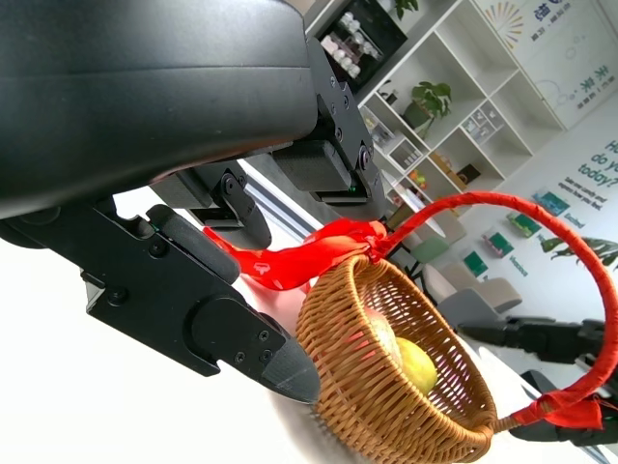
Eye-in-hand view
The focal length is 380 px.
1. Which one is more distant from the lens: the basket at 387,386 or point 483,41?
point 483,41
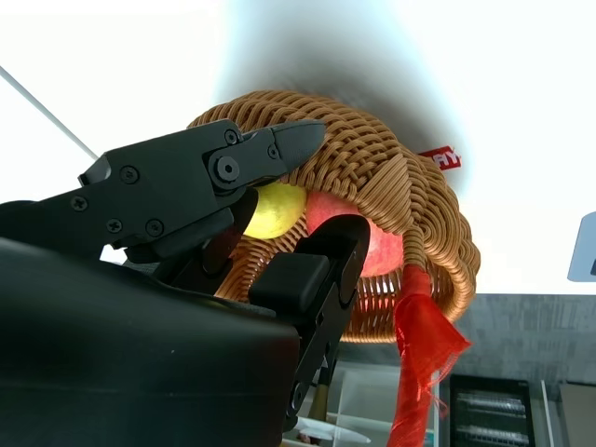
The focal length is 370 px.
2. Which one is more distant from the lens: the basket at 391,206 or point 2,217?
basket at 391,206
